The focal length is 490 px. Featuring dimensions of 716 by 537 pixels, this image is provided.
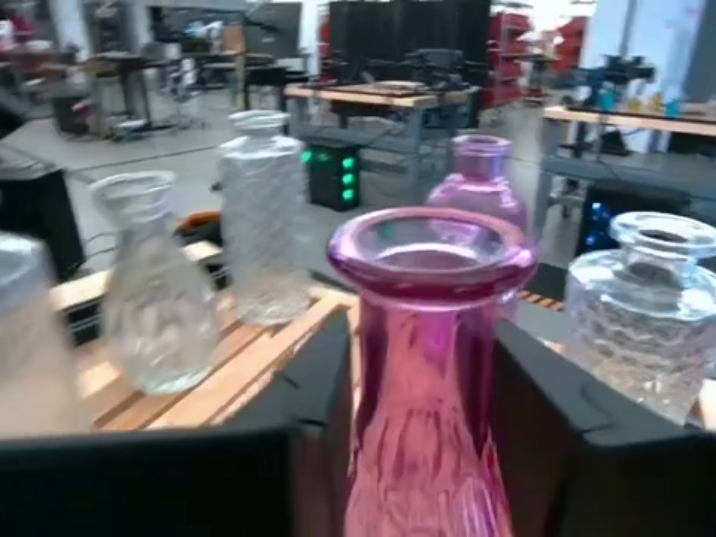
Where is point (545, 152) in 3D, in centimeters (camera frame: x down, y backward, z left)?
(-77.8, -321.0, -126.4)

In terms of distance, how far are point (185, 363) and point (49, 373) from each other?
0.10 metres

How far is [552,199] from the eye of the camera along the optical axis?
3.36m

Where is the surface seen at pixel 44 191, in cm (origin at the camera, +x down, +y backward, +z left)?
(-39.9, -255.6, 162.6)

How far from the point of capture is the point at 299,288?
1.104ft

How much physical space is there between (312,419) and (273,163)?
0.811 ft

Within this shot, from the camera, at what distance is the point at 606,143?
10.666 ft

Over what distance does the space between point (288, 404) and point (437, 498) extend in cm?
4.5

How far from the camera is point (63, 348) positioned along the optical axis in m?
0.17

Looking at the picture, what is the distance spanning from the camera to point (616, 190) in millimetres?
2736

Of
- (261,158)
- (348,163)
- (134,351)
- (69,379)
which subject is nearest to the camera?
(69,379)

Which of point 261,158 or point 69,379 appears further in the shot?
point 261,158

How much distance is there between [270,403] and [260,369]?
0.747 ft

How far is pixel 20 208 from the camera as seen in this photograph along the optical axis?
8.228ft

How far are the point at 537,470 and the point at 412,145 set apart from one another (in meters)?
3.69

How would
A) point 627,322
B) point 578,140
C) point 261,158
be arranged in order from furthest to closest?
point 578,140, point 261,158, point 627,322

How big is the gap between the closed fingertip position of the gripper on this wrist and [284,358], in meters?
0.21

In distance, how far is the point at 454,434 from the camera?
3.66 inches

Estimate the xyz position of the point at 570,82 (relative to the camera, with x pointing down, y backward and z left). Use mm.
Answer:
(-1292, -3301, -1482)

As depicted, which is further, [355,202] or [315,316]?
[355,202]

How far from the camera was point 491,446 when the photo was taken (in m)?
0.10

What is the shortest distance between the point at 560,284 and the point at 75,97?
17.874 ft

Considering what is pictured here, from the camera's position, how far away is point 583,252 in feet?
9.56

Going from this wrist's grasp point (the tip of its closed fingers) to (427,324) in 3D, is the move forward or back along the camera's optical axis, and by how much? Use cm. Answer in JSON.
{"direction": "back", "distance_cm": 2.1}

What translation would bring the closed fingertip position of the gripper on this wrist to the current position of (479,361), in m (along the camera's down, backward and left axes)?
(-0.001, 0.017, -0.009)

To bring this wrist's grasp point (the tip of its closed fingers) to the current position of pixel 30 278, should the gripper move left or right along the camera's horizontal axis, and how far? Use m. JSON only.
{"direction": "left", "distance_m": 0.117}

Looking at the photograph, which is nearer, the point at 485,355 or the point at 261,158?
the point at 485,355
